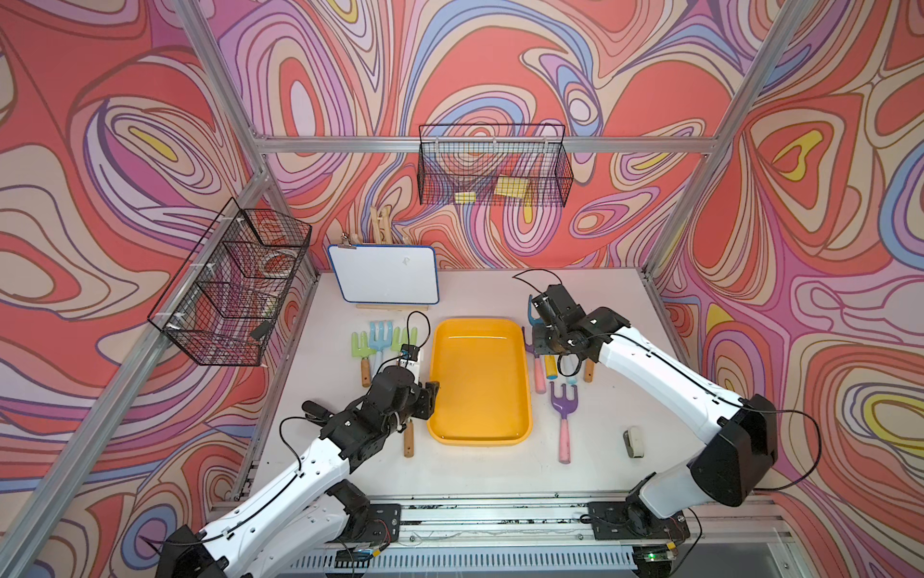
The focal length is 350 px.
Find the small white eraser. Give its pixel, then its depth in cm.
(634, 444), 82.7 cm
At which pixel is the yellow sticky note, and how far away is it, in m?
(507, 186), 0.910 m
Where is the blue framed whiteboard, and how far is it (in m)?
(404, 275), 0.994 m
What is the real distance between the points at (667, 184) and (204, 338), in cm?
119.0
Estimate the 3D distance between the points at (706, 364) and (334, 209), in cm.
117.2
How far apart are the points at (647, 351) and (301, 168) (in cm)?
96.0
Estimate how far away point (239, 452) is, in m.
0.868
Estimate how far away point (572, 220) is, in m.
1.120
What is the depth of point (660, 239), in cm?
117.6
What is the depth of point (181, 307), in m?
0.648
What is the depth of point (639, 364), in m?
0.507
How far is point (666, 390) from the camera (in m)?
0.480
